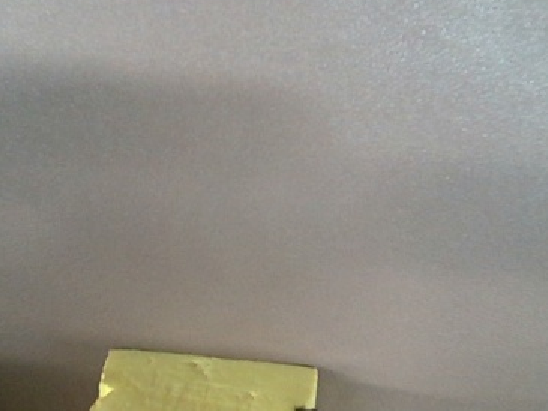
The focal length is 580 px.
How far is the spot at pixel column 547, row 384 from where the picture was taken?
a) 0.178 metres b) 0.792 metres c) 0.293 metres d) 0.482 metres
a)
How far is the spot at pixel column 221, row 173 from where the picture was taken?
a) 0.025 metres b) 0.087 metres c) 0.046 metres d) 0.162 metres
d)
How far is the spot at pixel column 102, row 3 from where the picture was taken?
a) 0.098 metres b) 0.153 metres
b)
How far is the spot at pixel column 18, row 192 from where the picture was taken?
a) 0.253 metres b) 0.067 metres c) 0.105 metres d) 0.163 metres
d)
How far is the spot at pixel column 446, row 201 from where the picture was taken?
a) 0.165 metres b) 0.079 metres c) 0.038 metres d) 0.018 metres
a)
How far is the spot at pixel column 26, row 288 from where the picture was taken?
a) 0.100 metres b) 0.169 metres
b)
